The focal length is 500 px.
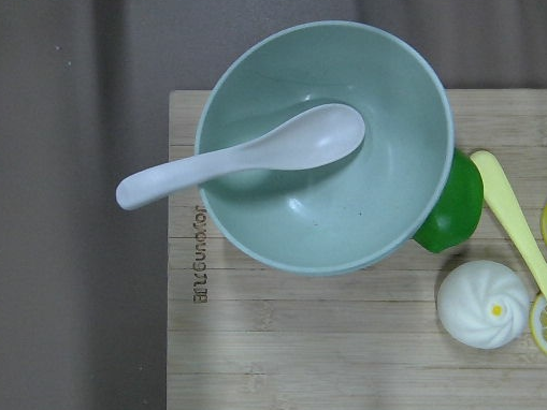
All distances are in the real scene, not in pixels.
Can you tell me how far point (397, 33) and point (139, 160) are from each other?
0.709 ft

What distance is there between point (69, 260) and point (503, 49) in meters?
0.361

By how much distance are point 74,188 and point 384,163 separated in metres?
0.231

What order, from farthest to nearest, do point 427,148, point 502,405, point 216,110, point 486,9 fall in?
point 486,9, point 502,405, point 216,110, point 427,148

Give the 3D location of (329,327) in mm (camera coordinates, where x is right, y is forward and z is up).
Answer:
(40, 352, -88)

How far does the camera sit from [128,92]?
0.380 metres

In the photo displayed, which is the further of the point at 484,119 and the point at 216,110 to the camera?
the point at 484,119

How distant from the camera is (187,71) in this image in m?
0.380

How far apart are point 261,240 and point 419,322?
0.149 m

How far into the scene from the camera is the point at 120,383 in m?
0.364

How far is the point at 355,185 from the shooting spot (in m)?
0.298

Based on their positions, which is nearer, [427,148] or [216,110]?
[427,148]

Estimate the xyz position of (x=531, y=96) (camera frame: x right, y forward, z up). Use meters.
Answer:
(0.186, 0.359, 0.079)

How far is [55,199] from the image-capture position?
1.234ft

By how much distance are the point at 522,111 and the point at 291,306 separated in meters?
0.218

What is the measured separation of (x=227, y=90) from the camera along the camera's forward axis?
0.280 m

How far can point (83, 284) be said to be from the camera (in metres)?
0.371

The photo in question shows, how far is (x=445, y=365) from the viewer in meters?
0.348

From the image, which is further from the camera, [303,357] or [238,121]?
[303,357]

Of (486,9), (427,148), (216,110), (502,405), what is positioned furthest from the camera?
(486,9)

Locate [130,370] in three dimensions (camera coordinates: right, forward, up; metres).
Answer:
(-0.106, 0.365, -0.123)

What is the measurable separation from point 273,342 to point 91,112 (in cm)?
21.9

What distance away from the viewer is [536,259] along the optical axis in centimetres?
34.3
